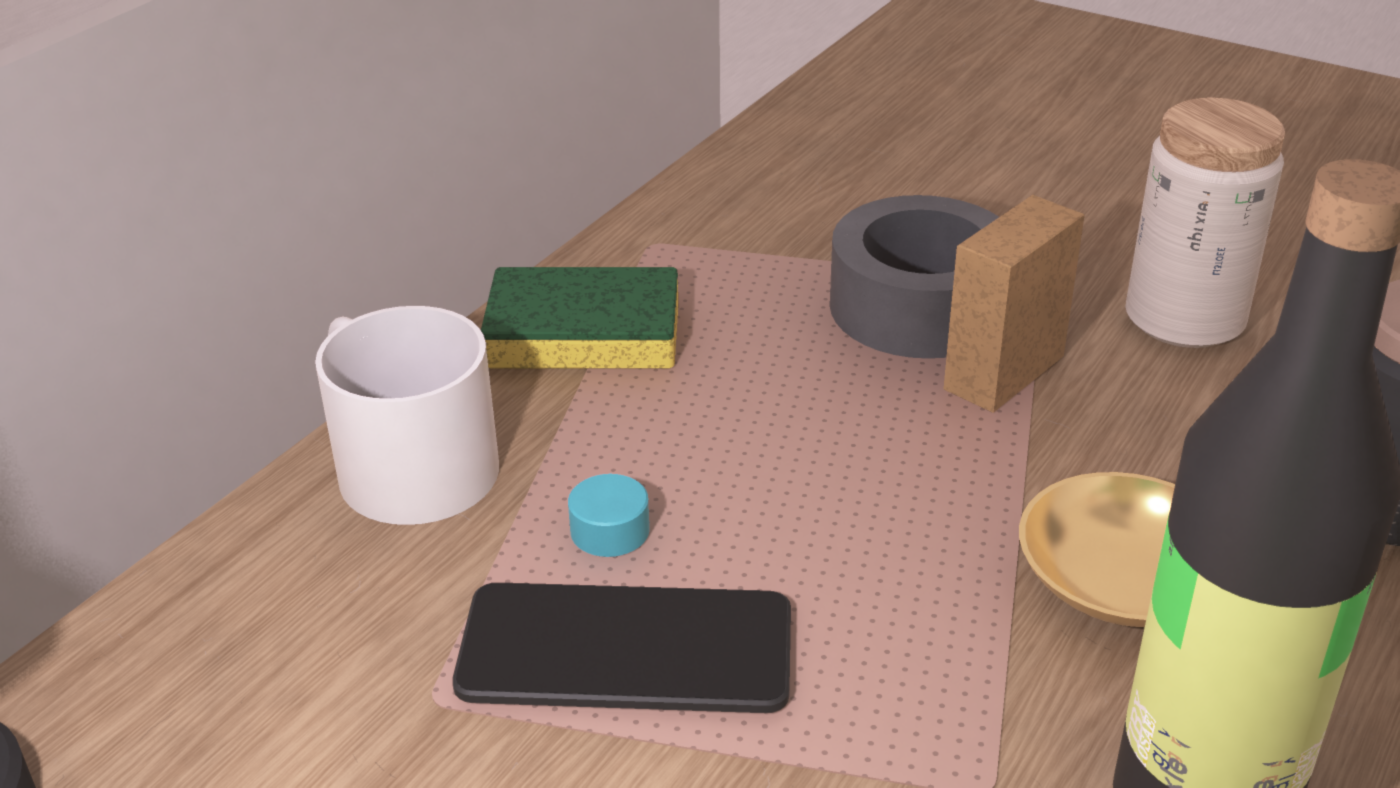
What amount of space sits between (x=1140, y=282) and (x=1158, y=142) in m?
0.09

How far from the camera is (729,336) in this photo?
975 mm

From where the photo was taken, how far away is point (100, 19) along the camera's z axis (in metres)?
0.97

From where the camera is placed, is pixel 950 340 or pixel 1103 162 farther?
pixel 1103 162

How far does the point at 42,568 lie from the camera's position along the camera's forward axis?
106.4 centimetres

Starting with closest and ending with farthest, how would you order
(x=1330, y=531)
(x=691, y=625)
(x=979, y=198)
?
(x=1330, y=531) → (x=691, y=625) → (x=979, y=198)

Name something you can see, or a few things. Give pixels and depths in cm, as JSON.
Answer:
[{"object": "bowl", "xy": [1099, 542], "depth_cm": 81.4}, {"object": "phone", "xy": [626, 648], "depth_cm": 75.1}]

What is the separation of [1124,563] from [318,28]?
0.68 m

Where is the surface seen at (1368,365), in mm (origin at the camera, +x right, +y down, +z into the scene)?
(226, -10, 538)

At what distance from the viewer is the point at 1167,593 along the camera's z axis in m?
0.60

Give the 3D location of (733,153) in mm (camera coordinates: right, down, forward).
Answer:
(25, -177, 1168)

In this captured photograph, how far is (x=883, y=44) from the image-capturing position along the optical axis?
51.92 inches

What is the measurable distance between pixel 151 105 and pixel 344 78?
17.6 cm

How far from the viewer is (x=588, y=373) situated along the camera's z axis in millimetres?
945

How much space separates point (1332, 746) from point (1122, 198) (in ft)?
1.62

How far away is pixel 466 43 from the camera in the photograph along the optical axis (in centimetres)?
127.1

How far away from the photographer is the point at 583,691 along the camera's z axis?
0.73m

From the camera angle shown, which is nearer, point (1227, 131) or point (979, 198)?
point (1227, 131)
